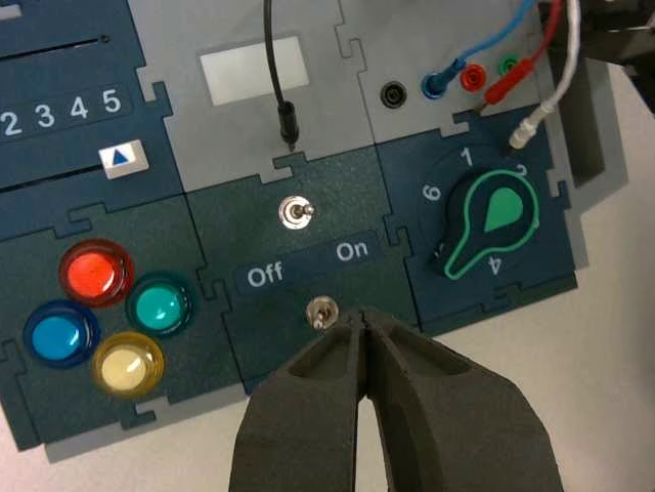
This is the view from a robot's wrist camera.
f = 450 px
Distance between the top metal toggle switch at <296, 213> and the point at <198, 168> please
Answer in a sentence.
It comes to 5.3 centimeters.
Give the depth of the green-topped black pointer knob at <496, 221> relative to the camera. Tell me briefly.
About 22.5 centimeters.
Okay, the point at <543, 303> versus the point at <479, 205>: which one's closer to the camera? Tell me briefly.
The point at <479, 205>, I think.
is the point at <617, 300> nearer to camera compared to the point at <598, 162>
No
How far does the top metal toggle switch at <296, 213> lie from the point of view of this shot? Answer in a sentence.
That's 22.8 centimeters.
